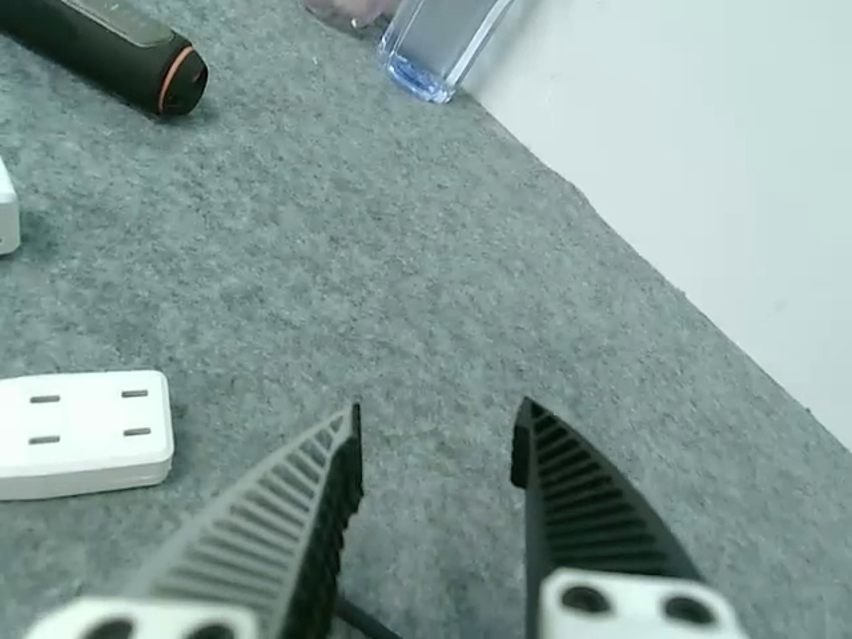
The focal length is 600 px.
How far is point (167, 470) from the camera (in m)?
0.176
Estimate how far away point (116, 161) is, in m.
0.250
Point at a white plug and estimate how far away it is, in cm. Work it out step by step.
Pixel: (84, 431)
Edges: (82, 374), (87, 491)
Apparent size = √((87 - 82)² + (491 - 374)²) = 117 px
Physical size ≈ 3.2 cm
Distance = focal length · physical size / apparent size = 600 · 3.2 / 117 = 16.4 cm
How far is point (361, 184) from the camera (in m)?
0.326
